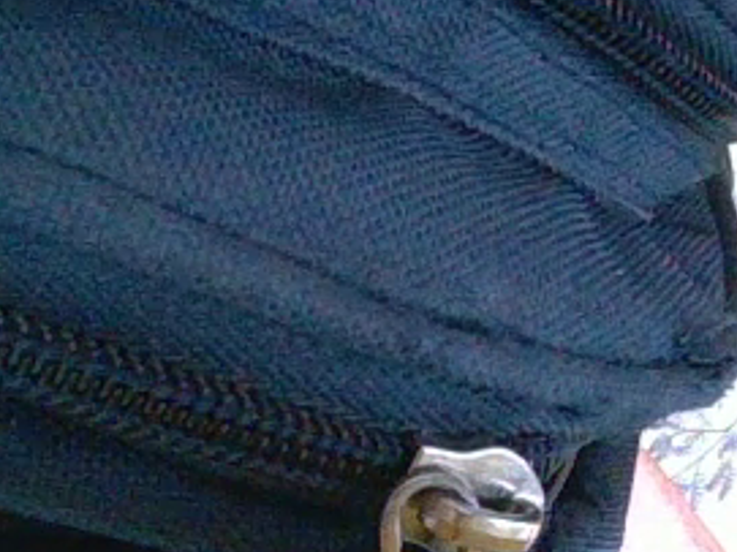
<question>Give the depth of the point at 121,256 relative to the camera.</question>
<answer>approximately 3.3 inches</answer>
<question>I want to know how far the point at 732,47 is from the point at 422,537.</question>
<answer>approximately 2.3 inches</answer>
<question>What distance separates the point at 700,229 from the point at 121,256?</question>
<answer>approximately 2.5 inches</answer>
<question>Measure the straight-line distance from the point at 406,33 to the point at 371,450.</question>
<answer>approximately 1.5 inches</answer>
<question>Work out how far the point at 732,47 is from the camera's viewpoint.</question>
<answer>approximately 4.2 inches</answer>
